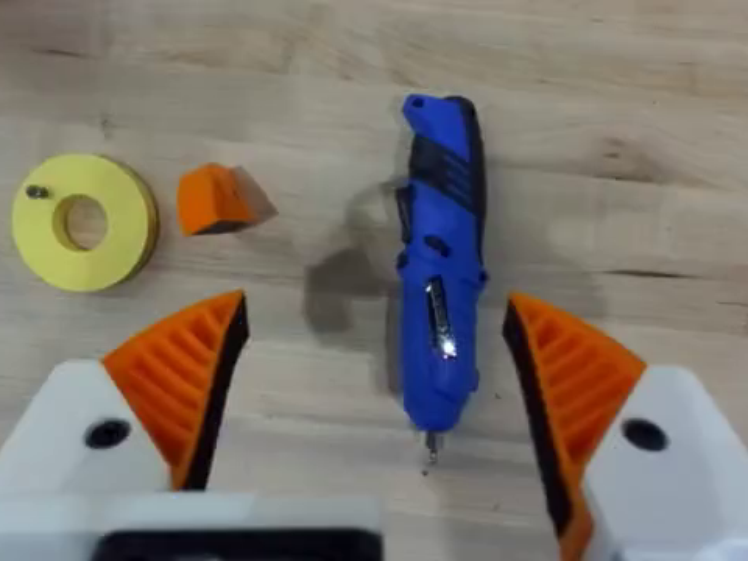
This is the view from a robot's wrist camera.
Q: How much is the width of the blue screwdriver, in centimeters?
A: 5.3
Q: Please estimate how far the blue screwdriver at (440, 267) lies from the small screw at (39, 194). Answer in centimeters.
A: 25.8
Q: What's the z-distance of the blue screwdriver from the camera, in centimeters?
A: 33.9
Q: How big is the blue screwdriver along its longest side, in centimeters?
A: 20.2
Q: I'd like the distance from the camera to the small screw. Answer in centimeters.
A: 36.4
